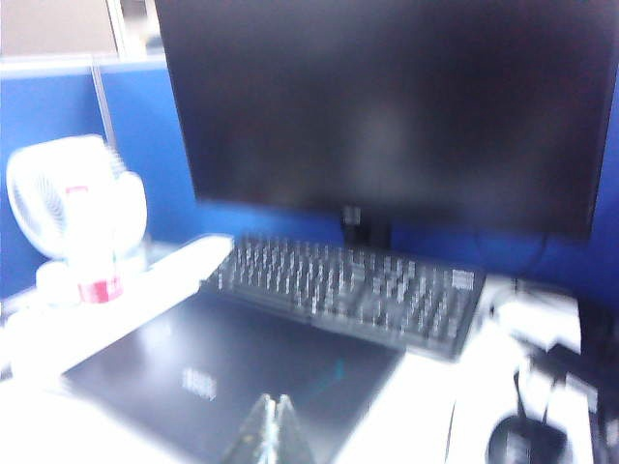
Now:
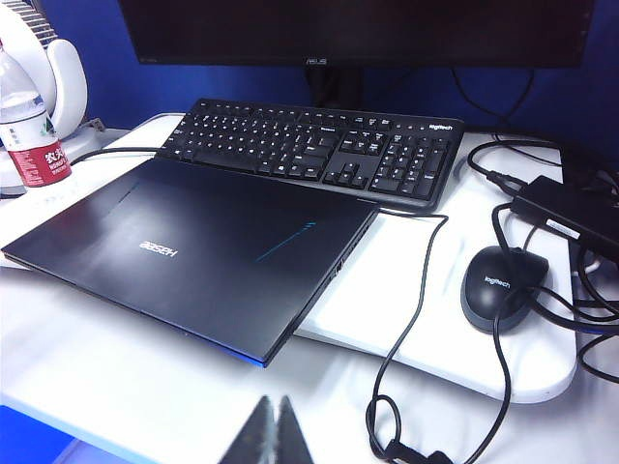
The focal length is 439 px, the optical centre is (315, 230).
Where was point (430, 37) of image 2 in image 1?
[451, 201]
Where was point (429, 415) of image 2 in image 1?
out of view
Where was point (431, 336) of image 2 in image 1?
out of view
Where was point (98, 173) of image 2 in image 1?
[147, 296]
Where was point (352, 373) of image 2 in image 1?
out of view
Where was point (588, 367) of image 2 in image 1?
out of view
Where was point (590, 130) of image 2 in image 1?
[608, 280]
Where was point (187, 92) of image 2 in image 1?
[232, 220]
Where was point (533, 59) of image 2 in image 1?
[545, 226]
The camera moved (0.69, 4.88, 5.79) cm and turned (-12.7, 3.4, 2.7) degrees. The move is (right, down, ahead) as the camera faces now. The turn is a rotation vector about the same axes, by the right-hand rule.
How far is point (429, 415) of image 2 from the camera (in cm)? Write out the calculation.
Same point in image 1: out of view, so can't triangulate
Depth by eye ≈ 35.6 cm
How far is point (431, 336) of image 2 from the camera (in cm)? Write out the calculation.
Same point in image 1: out of view, so can't triangulate
Depth by eye ≈ 36.7 cm
